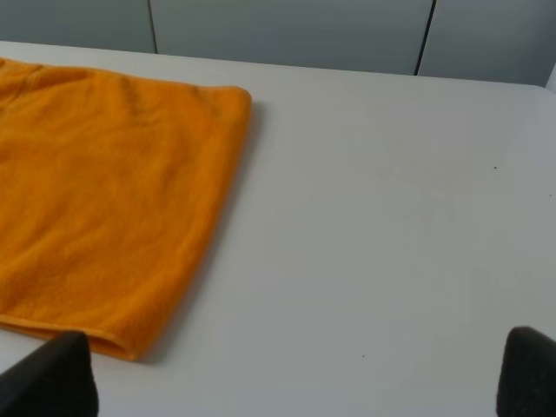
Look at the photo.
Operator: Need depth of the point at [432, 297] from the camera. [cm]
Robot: 42.7 cm
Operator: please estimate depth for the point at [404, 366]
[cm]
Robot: 38.6 cm
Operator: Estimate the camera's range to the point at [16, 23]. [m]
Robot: 0.751 m
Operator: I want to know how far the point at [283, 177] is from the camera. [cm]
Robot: 51.0 cm
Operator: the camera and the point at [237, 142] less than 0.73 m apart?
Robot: Yes
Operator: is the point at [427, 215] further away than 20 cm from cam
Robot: Yes
